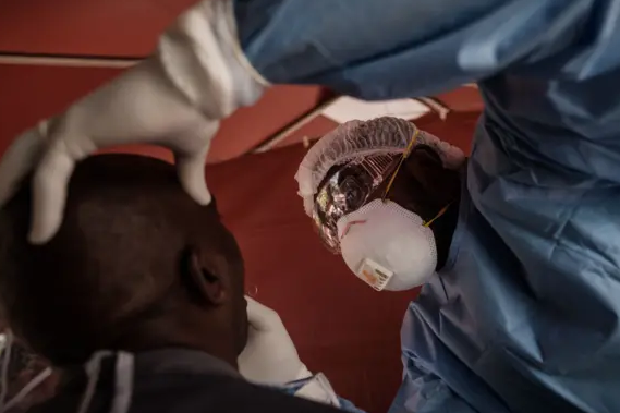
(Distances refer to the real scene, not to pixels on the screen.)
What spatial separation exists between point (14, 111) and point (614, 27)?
3.14 feet

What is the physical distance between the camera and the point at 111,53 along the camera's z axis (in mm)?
1109

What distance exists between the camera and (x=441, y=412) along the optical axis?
1055 mm

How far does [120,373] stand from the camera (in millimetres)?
568

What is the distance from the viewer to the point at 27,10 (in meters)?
0.97

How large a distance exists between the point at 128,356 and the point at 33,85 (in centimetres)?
71

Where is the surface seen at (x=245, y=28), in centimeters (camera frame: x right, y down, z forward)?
(-5, -13, 53)

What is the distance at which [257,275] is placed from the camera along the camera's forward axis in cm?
158

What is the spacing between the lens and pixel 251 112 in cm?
145

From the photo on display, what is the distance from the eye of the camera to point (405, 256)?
0.99m

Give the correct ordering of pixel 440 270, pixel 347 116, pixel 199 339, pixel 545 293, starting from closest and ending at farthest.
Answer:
pixel 199 339
pixel 545 293
pixel 440 270
pixel 347 116

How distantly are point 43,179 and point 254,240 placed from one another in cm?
104

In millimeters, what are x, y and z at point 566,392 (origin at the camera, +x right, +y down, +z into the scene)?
(316, 230, 888)

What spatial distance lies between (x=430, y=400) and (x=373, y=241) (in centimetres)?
27

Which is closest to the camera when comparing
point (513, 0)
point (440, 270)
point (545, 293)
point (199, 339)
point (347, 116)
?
point (513, 0)

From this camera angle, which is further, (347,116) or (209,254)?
(347,116)

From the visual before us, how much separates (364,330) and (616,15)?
1.01m

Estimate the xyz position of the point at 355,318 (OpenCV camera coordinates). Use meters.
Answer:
(0.09, 0.23, 1.49)

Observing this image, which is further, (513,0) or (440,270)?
(440,270)

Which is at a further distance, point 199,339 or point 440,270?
point 440,270

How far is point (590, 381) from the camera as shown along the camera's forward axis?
0.88m

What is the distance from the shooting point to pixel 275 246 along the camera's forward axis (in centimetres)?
160

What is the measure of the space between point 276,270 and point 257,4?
1081 mm
